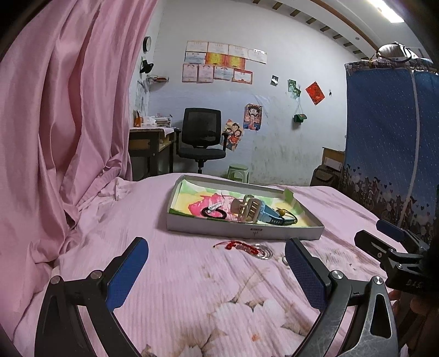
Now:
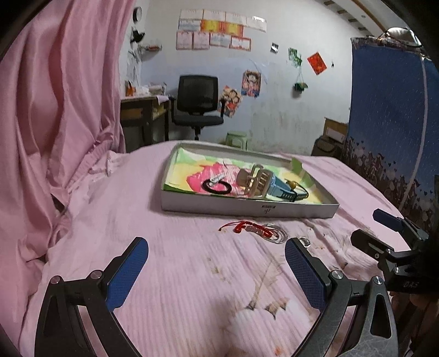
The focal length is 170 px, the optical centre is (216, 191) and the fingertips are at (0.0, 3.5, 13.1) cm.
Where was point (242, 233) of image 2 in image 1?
[232, 250]
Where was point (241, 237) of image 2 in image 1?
[231, 253]
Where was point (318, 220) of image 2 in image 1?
[304, 242]
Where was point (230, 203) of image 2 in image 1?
[224, 225]
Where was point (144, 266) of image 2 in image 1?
[145, 267]
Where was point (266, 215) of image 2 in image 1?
[255, 237]
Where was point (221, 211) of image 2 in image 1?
[216, 233]
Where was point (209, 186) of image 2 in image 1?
[207, 213]
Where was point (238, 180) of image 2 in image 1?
[232, 208]
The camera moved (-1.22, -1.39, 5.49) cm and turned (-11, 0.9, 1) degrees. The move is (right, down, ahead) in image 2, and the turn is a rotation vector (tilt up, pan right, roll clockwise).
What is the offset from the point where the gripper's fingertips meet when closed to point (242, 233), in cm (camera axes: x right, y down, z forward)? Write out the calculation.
Match in image 1: (232, 250)
Lens distortion: too large to triangulate
Depth ≈ 22.7 cm
Right of the camera ≈ 3.5 cm
Down from the camera ≈ 5.8 cm
Offset = (right, down, depth) - fingertips = (3.5, 5.8, 22.7) - (0.0, 3.5, 13.1) = (3.5, 2.3, 9.6) cm
Between the fingers? no
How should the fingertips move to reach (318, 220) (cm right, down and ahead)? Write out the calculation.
Match in image 1: (304, 242)
Lens distortion: too large to triangulate
Depth ≈ 27.6 cm
Right of the camera ≈ 19.4 cm
Down from the camera ≈ 5.6 cm
Offset = (right, down, depth) - fingertips = (19.4, 5.6, 27.6) - (0.0, 3.5, 13.1) = (19.4, 2.1, 14.5) cm
Between the fingers? no
